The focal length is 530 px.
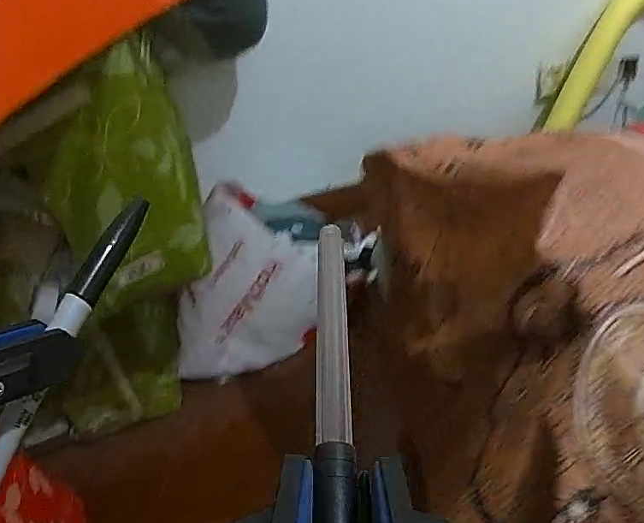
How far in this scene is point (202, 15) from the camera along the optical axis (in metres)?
0.704

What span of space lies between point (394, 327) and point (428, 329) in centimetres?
6.9

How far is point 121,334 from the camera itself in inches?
28.98

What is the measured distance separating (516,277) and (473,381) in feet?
0.291

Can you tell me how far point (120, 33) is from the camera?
0.417 meters

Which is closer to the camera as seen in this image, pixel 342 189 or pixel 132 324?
pixel 132 324

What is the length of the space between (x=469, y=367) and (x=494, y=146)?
0.594 ft

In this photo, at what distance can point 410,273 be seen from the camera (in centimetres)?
44.4

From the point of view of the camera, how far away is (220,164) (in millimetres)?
1057

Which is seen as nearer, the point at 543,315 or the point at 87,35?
the point at 543,315

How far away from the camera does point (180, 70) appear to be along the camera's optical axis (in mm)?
890

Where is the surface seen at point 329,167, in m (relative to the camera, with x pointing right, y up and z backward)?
(0.016, 0.203, -1.123)

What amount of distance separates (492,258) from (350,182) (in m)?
0.824

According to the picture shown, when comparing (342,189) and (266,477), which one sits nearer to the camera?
(266,477)

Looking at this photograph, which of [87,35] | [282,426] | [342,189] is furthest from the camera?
[342,189]

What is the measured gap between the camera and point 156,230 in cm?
55.3

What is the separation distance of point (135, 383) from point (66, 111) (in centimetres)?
49.7

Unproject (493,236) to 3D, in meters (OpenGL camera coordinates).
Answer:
(0.120, 0.020, -0.360)

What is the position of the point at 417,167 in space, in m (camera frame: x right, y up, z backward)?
(0.077, 0.078, -0.422)

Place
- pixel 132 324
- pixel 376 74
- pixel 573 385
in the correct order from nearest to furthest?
pixel 573 385
pixel 132 324
pixel 376 74

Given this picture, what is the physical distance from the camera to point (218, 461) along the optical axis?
2.564 ft

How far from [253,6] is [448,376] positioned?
0.617 metres

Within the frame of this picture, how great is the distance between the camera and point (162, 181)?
0.535 meters
